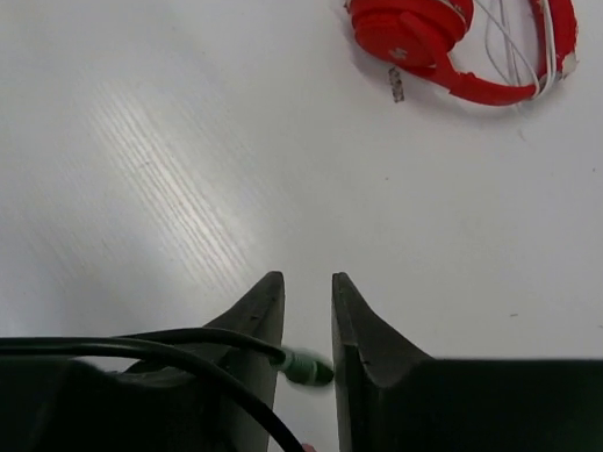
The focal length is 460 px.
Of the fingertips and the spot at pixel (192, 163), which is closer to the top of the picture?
the spot at pixel (192, 163)
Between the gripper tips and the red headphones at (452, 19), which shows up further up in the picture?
the red headphones at (452, 19)
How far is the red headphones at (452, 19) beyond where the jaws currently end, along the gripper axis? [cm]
23.2 cm
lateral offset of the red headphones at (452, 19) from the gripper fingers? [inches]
right: 3.7 in
